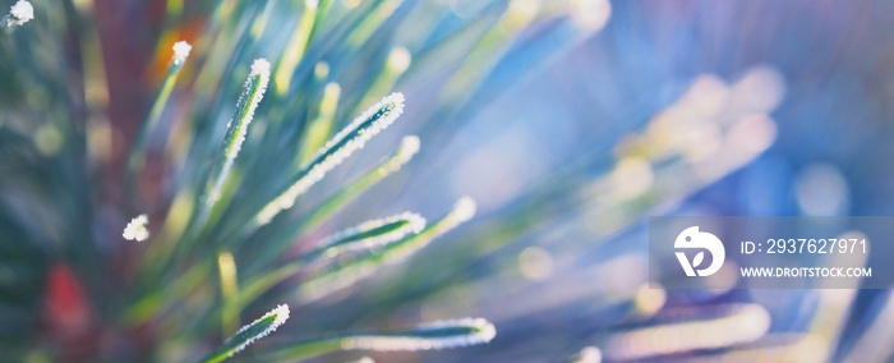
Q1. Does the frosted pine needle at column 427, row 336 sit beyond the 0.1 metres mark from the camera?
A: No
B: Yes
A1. B

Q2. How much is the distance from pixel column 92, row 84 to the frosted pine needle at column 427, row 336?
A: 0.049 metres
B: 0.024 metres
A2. A

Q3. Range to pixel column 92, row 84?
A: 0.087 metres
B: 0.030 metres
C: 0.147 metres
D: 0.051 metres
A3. C

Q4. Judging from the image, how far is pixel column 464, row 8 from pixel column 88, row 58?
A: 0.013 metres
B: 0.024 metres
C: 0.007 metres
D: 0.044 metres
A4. D

